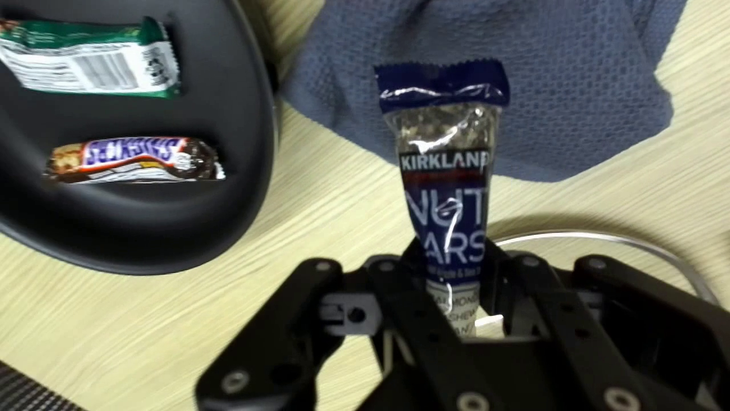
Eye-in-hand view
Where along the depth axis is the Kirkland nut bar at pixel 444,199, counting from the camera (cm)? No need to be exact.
Around 13 cm.
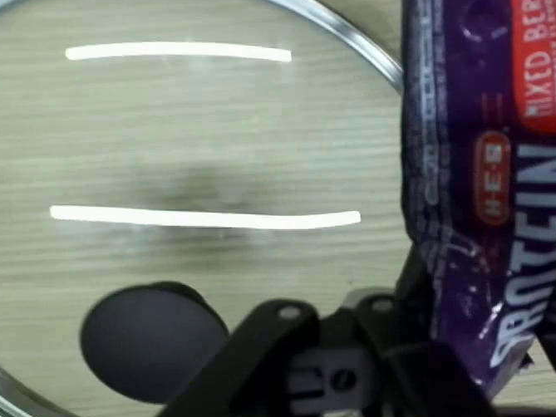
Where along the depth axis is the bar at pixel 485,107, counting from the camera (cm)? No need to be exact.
Around 11 cm.
